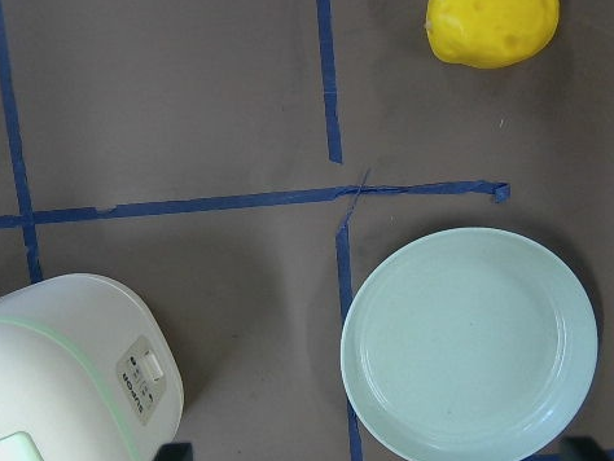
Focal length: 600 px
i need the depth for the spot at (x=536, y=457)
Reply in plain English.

Its depth is about 495 mm.

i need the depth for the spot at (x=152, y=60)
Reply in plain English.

Its depth is about 455 mm.

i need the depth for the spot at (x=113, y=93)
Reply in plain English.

Its depth is about 460 mm.

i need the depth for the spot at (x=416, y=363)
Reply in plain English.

Its depth is about 480 mm.

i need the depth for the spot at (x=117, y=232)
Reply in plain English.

Its depth is about 479 mm.

